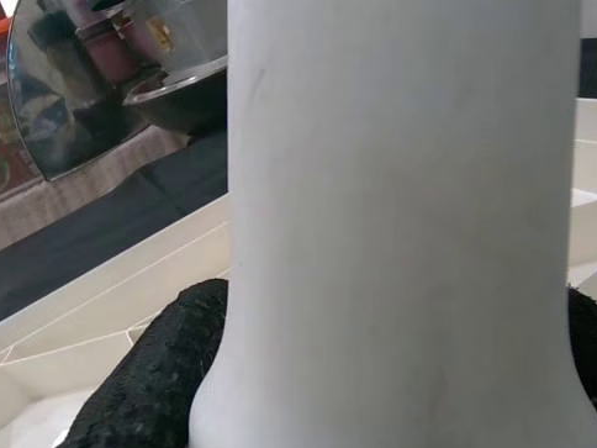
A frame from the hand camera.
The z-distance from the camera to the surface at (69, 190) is 0.97 m.
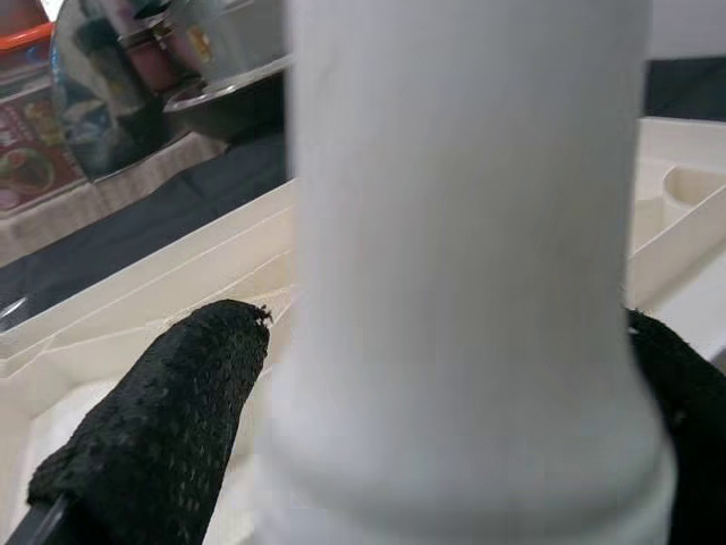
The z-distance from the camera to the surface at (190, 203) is 0.55 m.
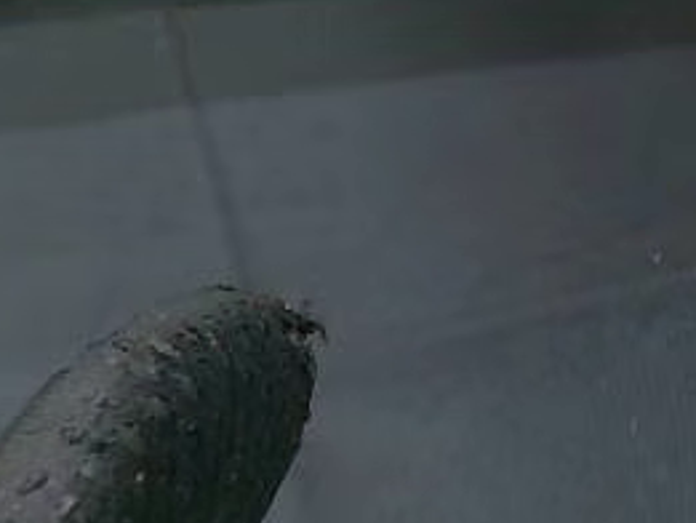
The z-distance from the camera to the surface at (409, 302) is 0.22 m.
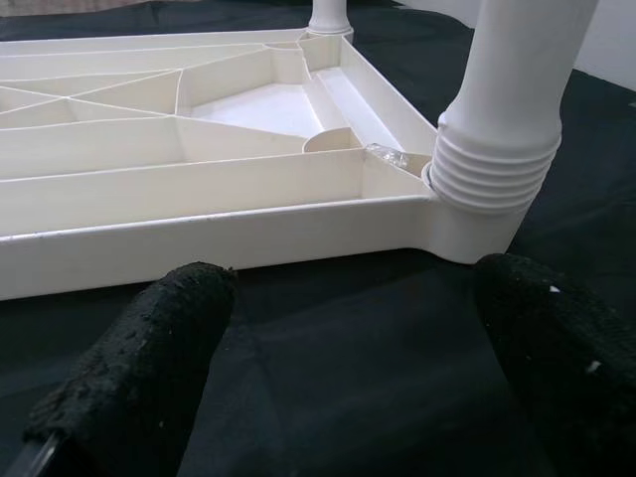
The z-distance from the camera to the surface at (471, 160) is 0.16 m.
